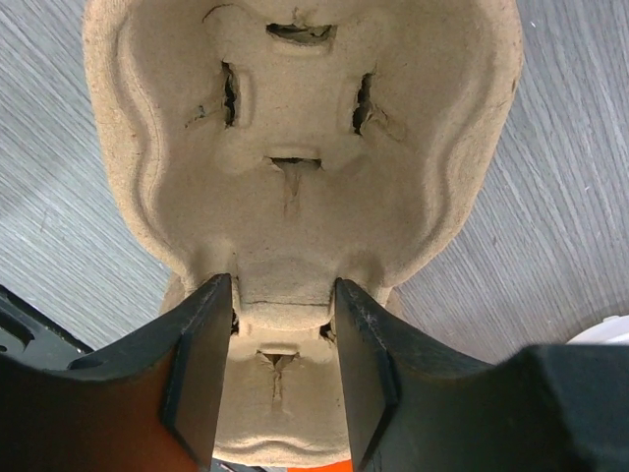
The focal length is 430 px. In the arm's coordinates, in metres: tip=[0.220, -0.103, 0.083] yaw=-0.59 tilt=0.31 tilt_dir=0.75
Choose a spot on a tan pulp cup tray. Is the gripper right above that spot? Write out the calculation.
Tan pulp cup tray: pixel (301, 117)
Spot straight below the gripper: (280, 289)
Gap right in the picture ≈ 0.009 m
Gap up in the picture ≈ 0.051 m
Picture right, in the arm's axes = (cos(yaw), sin(yaw)) = (cos(-0.59), sin(-0.59)) = (0.831, -0.556)
Picture up, in the arm's axes = (-sin(yaw), cos(yaw)) = (0.556, 0.831)
Move = gap right × picture right + gap up × picture up = 0.009 × (0.831, -0.556) + 0.051 × (0.556, 0.831) = (0.036, 0.037) m
New position = tip + move = (0.220, -0.103) + (0.036, 0.037) = (0.256, -0.066) m
Length of the move = √(0.036² + 0.037²) = 0.052 m
Lined up (within 0.02 m)? 0.052 ≥ 0.02, so no
